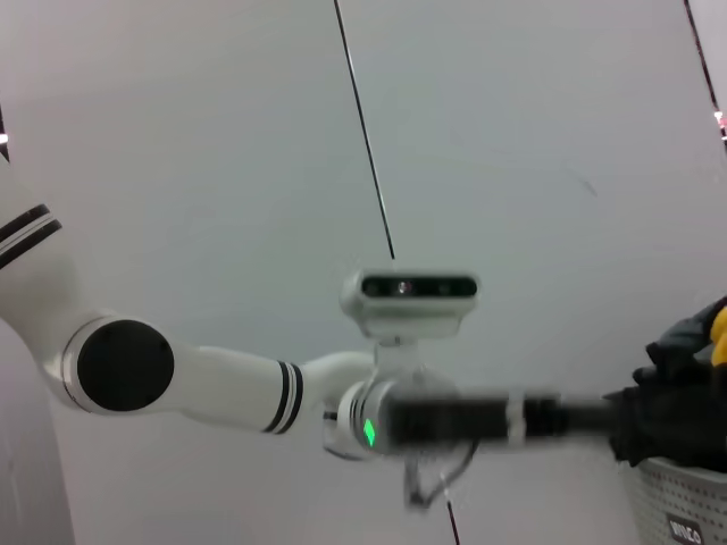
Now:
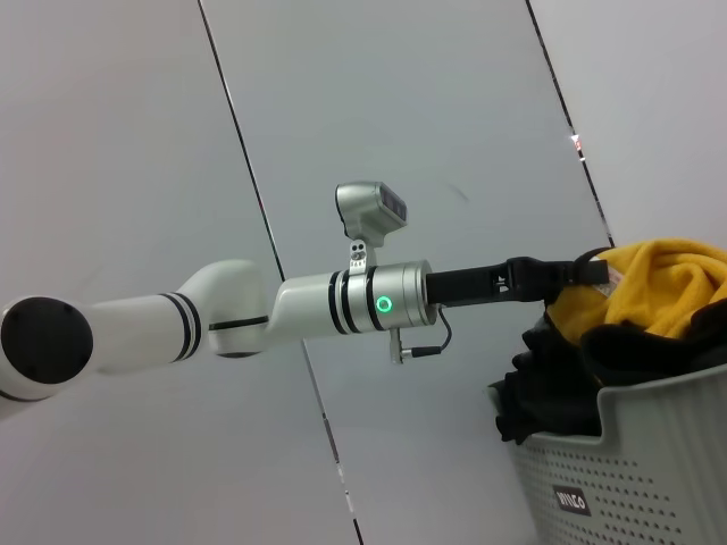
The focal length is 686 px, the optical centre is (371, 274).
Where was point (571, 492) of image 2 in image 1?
[687, 524]
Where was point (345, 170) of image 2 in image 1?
[467, 158]
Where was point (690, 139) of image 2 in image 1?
out of view
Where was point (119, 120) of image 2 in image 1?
[248, 101]
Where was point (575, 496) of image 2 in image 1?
[690, 530]
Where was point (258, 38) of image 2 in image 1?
[387, 19]
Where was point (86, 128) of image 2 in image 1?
[218, 108]
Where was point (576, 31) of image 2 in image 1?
out of view
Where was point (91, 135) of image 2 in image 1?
[221, 115]
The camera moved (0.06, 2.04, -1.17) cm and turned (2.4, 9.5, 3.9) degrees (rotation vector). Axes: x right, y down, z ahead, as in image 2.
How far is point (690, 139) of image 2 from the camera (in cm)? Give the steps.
Same point in image 1: out of view, so can't triangulate
Estimated depth ≈ 68.8 cm
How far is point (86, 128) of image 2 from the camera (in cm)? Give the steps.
Same point in image 1: (218, 108)
Lens distortion: small
Corrected for the turn = (218, 108) rotated by (-2.4, -9.5, -3.9) degrees = (84, 145)
Parallax in y = 145 − 128 = 17 px
Pixels from centre = 145 − 274 = -129 px
Depth = (focal length × move down − pixels from centre × move ahead) / parallax = (686 × 2.04 − (-129) × (-1.17)) / 17 = (1399.44 − 150.93) / 17 = 1248.51 / 17 = 73.4 cm
